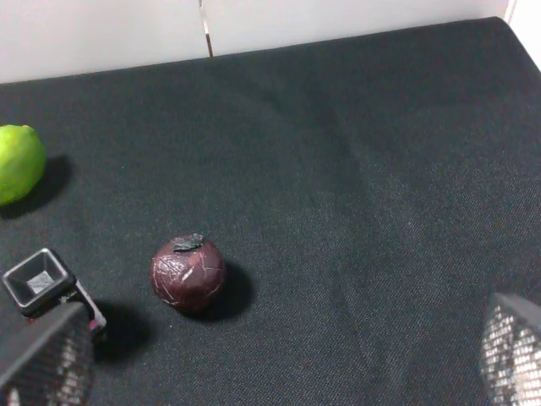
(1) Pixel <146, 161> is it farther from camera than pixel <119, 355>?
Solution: Yes
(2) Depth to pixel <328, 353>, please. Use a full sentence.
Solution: Pixel <328, 353> has a depth from the camera of 38.6 cm.
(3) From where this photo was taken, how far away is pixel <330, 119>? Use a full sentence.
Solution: Pixel <330, 119> has a depth from the camera of 56.1 cm.
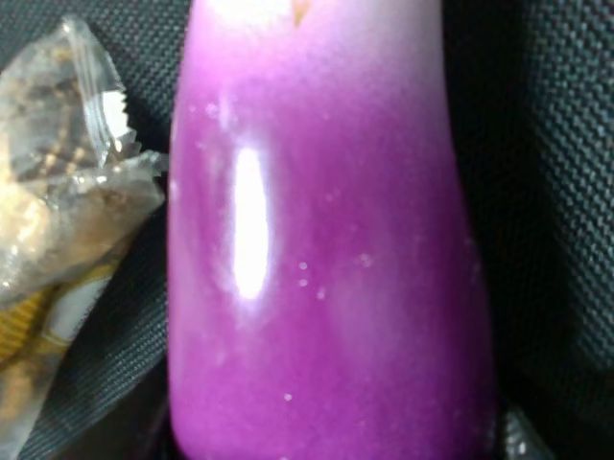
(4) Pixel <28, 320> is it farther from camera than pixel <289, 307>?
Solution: Yes
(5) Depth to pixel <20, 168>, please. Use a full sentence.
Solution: Pixel <20, 168> has a depth from the camera of 11.3 cm.
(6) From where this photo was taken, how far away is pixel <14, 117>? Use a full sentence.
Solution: Pixel <14, 117> has a depth from the camera of 11.9 cm.
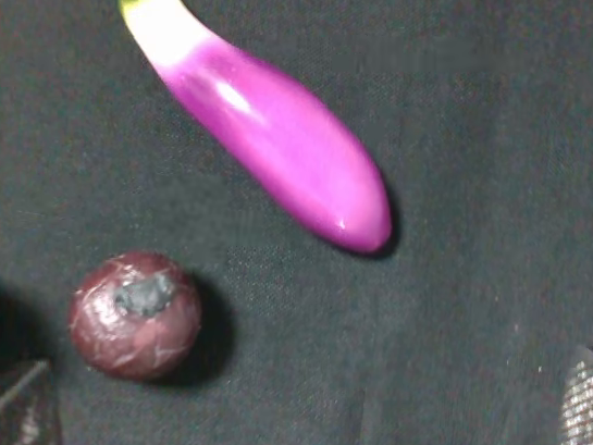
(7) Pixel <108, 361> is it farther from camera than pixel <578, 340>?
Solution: No
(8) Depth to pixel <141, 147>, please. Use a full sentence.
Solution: Pixel <141, 147> has a depth from the camera of 35.2 cm.
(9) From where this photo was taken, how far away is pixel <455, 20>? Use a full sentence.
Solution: Pixel <455, 20> has a depth from the camera of 38.3 cm.
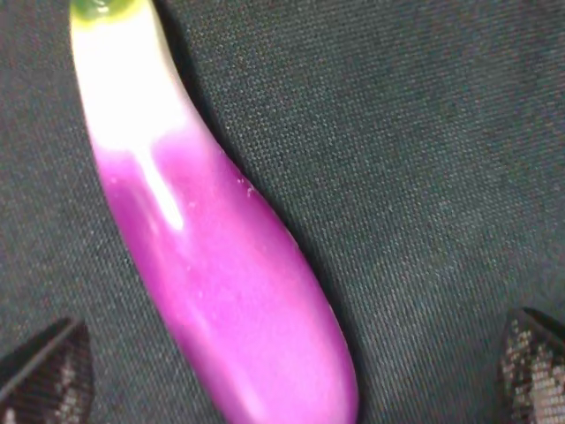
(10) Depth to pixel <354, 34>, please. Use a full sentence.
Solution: Pixel <354, 34> has a depth from the camera of 20.3 cm.
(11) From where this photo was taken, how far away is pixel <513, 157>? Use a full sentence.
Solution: Pixel <513, 157> has a depth from the camera of 21.6 cm.
